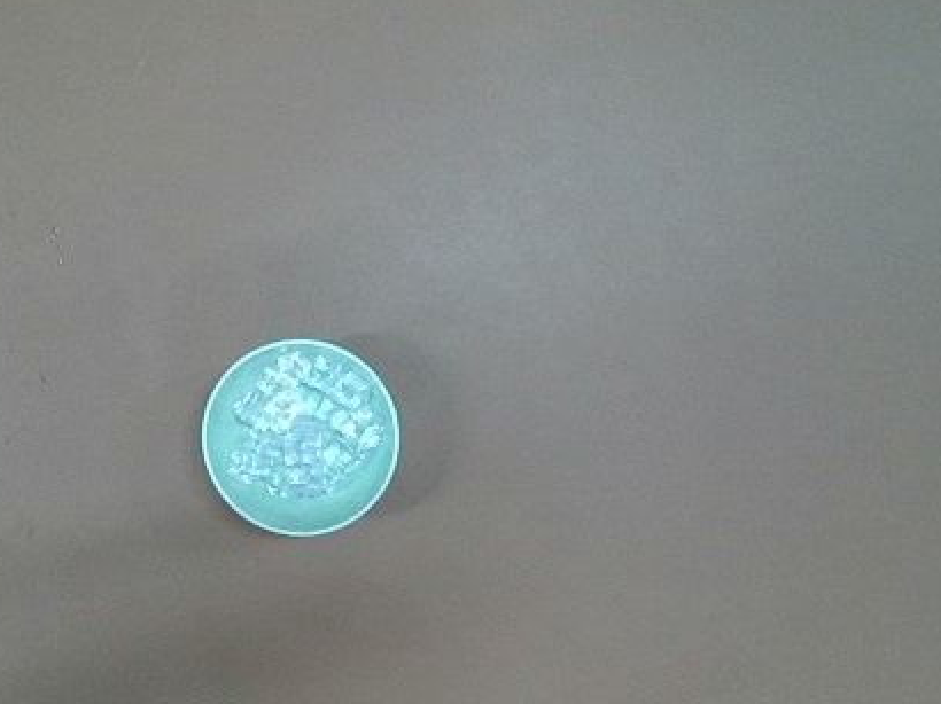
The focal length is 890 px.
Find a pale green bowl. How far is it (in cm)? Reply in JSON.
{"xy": [306, 517], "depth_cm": 62.7}
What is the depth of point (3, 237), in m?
0.640
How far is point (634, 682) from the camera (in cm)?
67.1
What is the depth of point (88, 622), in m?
0.673
